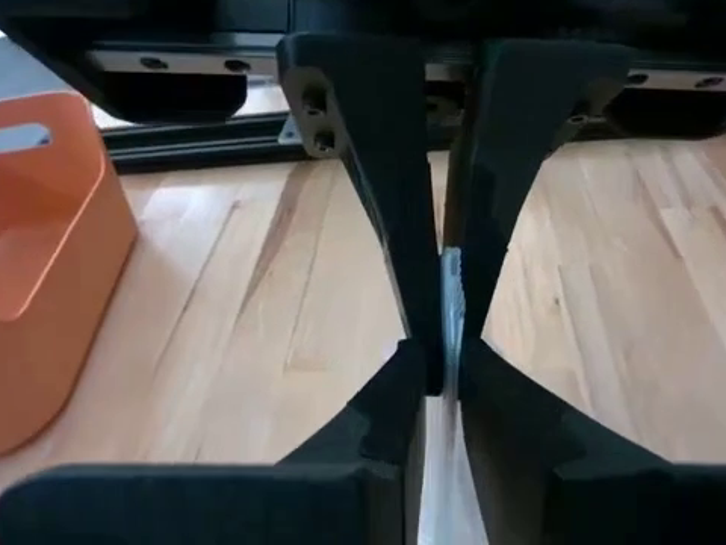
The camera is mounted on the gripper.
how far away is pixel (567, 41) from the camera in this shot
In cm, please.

10.0 centimeters

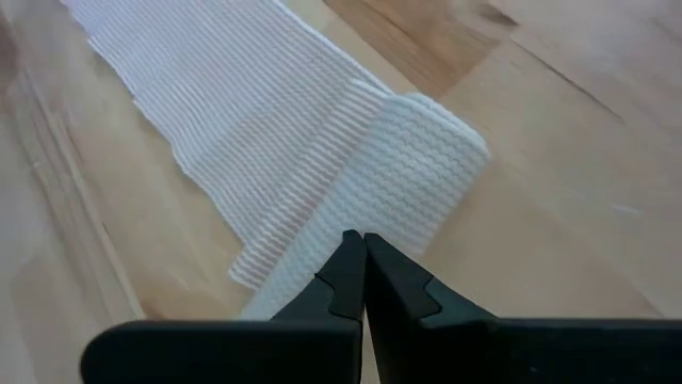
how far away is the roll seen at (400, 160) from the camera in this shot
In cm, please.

13.3 centimeters

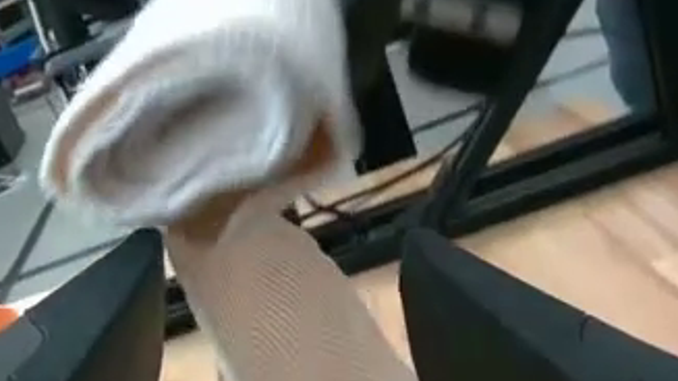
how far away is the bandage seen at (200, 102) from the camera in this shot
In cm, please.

10.8 centimeters

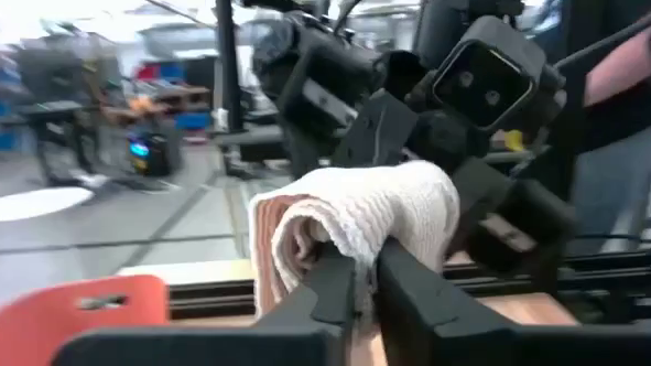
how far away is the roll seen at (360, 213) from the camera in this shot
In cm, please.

9.5 centimeters

